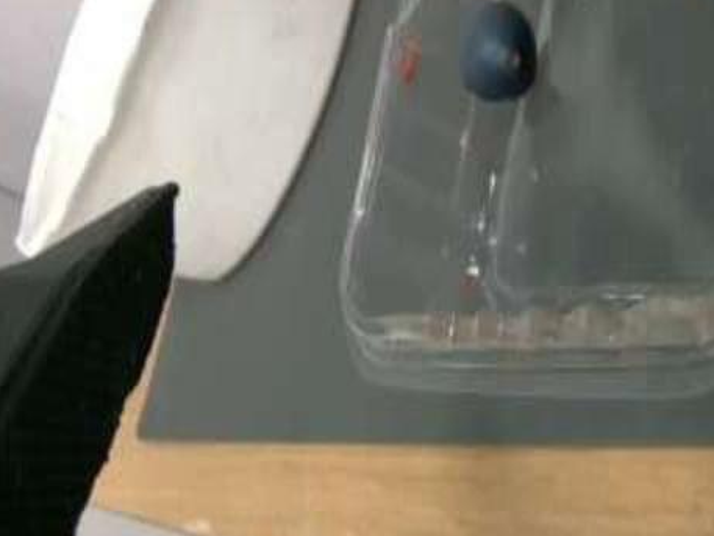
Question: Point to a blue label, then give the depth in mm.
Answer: Not in the image.

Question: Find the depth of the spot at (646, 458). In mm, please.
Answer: 158

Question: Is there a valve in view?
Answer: No.

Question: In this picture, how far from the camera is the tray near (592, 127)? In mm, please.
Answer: 196

